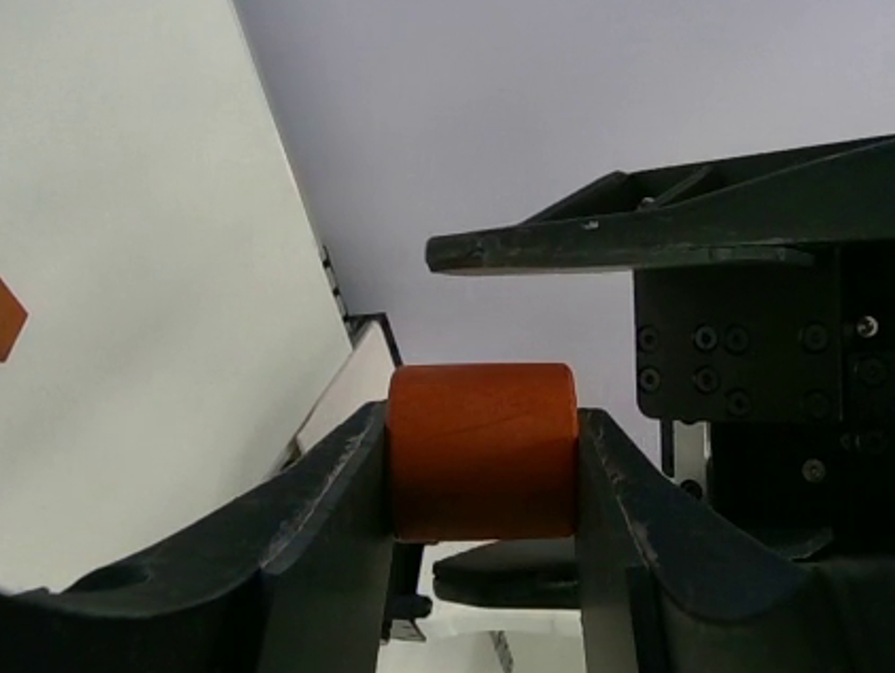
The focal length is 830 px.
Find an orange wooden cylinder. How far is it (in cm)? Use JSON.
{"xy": [480, 432], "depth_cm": 12.5}
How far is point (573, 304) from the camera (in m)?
0.769
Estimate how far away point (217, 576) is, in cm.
7.3
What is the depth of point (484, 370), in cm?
13.3
